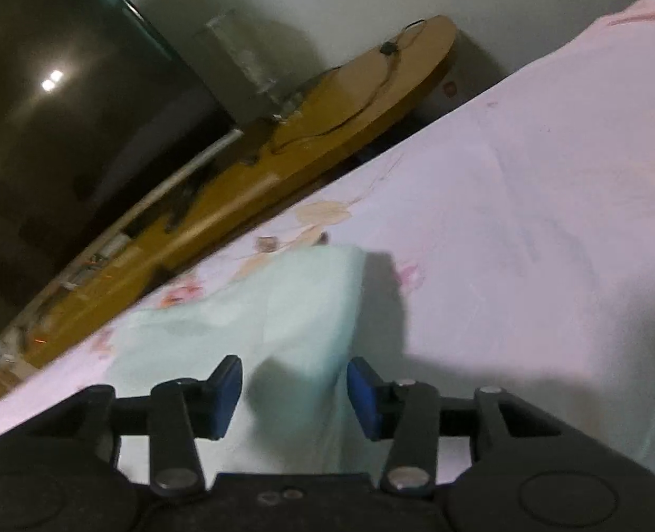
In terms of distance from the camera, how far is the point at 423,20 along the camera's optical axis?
798mm

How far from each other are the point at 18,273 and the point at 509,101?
121.3 centimetres

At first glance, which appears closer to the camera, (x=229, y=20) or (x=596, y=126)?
(x=596, y=126)

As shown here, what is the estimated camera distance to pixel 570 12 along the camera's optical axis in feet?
2.468

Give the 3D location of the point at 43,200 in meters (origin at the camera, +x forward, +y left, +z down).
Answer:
(0.764, 0.677, -0.160)

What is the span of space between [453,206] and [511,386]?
11.7cm

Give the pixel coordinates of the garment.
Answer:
(305, 316)

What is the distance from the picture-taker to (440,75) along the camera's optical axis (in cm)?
60.5

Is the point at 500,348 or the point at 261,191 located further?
the point at 261,191

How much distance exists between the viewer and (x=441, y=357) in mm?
161

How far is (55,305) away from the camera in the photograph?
0.989 metres

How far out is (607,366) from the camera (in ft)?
0.374

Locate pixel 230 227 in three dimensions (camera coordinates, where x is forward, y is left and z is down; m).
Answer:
(0.665, 0.165, -0.066)

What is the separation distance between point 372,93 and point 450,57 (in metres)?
0.163

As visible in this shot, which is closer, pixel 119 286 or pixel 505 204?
pixel 505 204

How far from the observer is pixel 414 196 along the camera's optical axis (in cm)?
24.6

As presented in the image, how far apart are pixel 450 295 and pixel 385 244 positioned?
62 mm

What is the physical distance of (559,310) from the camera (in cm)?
14.1
